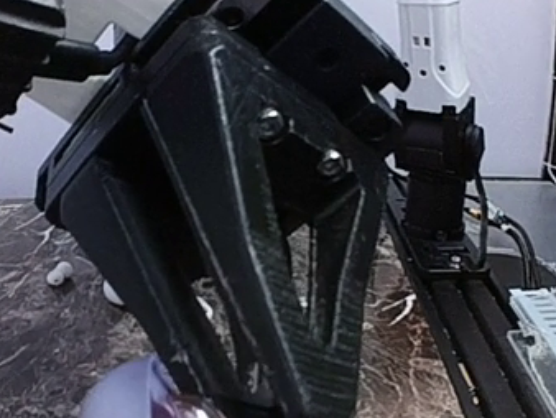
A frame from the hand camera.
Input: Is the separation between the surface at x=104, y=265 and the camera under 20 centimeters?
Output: yes
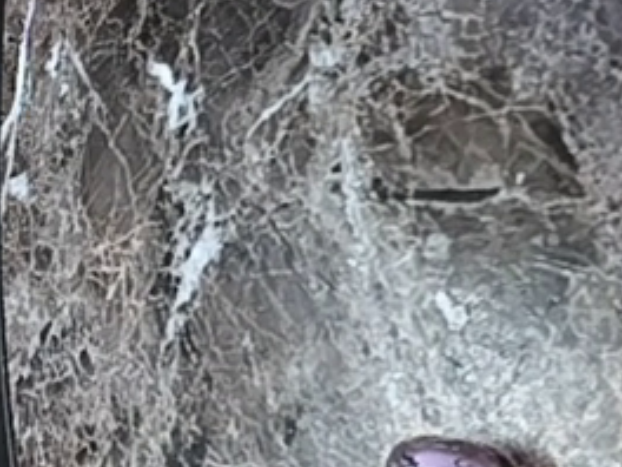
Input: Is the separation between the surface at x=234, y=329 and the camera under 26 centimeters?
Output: yes
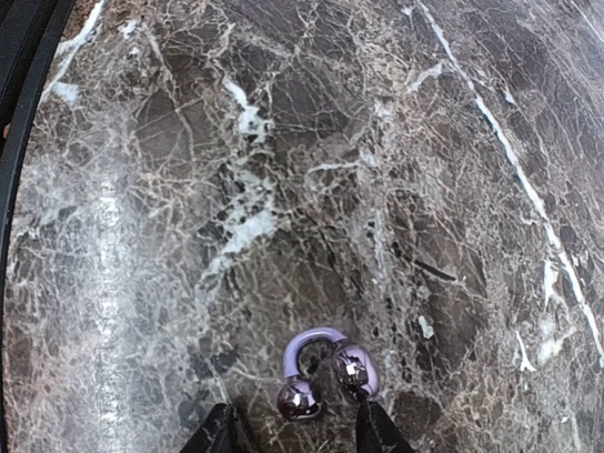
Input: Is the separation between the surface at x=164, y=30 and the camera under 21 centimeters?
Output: yes
